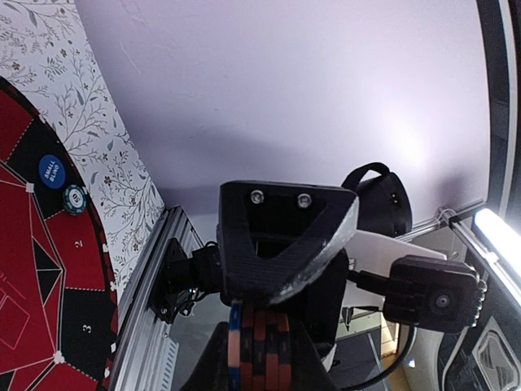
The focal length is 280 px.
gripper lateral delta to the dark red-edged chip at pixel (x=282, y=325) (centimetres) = 0.7 to the right
